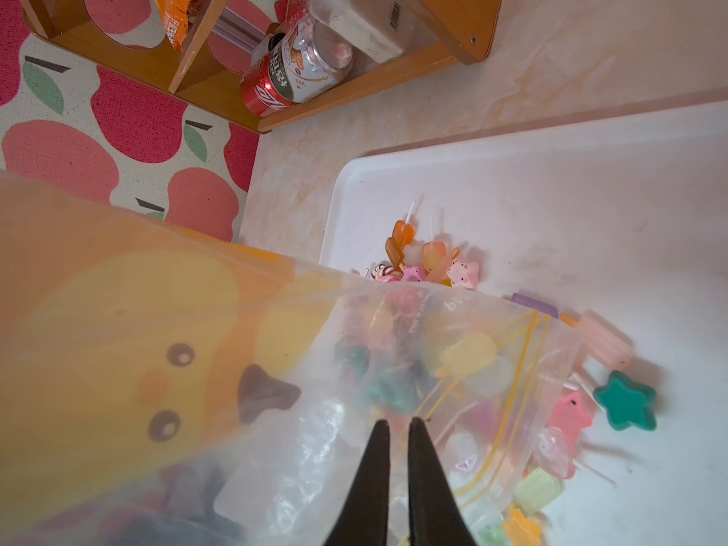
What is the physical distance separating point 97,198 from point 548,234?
70.0 cm

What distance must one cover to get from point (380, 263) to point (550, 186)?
0.512 ft

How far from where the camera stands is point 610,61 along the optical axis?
159 mm

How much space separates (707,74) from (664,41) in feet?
0.10

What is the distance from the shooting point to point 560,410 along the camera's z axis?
155mm

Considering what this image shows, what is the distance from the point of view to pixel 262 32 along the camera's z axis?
593 mm

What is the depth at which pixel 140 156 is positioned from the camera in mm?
592

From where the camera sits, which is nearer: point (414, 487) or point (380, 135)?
point (414, 487)

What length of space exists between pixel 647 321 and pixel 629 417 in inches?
1.65

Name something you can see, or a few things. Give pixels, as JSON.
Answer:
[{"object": "clear ziploc bag", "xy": [192, 354]}]

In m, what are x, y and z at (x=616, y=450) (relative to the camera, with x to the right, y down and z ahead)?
(0.121, 0.080, 0.137)

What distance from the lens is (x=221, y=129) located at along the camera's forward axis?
65.2 centimetres

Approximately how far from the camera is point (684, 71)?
13.3cm

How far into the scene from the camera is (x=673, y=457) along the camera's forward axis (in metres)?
0.12

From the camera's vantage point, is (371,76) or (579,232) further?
(371,76)

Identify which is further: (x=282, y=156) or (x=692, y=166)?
(x=282, y=156)

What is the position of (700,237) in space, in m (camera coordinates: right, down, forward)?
(0.150, -0.015, 0.121)

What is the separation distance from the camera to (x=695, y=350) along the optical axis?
0.12 m
